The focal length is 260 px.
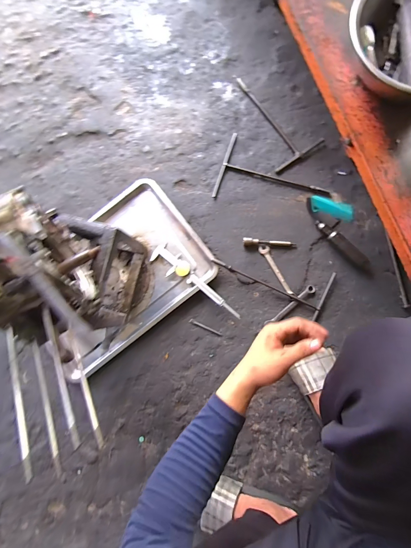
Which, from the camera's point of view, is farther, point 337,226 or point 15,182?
point 15,182

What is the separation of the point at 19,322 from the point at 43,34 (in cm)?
101.9

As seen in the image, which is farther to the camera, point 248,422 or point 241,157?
point 241,157

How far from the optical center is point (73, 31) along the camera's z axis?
826 millimetres

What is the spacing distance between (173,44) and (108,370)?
37.79 inches

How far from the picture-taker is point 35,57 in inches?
32.81

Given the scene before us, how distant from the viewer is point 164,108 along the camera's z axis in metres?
0.757

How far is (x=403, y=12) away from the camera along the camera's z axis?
0.471m

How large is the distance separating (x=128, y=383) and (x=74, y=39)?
1.066 m

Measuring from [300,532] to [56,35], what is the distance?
1.402 m

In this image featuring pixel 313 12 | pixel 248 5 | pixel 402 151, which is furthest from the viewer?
pixel 248 5

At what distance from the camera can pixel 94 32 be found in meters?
0.813

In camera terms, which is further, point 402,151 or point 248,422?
point 248,422

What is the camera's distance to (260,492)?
60.0 centimetres

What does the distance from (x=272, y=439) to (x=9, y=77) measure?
1317mm

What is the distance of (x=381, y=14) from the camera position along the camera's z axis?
0.505 m

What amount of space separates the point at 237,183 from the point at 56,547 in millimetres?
1019

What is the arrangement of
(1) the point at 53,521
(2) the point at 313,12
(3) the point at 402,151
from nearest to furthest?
(3) the point at 402,151 < (2) the point at 313,12 < (1) the point at 53,521

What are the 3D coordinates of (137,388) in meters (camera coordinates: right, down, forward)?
(-0.177, 0.297, 0.667)

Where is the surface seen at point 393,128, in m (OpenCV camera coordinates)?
(0.372, -0.289, 0.512)

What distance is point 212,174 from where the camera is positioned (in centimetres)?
72.4

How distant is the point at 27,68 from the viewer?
0.823 m

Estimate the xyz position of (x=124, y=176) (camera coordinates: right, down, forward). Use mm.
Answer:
(-236, -286, 755)
